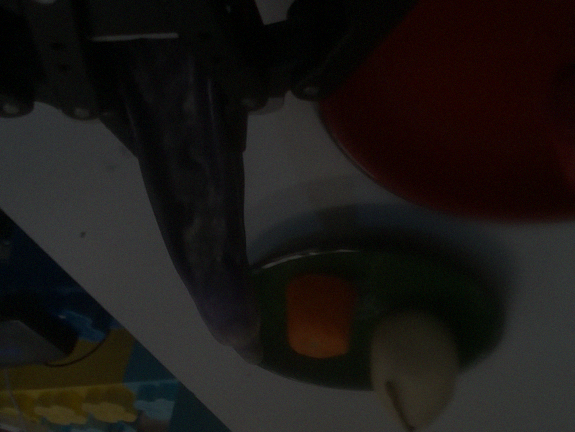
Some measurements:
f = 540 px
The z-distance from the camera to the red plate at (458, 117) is 12 inches.
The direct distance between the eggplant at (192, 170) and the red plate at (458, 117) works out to 7 inches.
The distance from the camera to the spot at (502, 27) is 10 inches.
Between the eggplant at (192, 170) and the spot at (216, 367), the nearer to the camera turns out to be the eggplant at (192, 170).
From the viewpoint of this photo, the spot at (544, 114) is 11 inches away.
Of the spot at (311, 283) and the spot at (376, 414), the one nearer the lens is the spot at (311, 283).
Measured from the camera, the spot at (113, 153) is 14 inches away.
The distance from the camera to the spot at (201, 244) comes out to 7 inches.
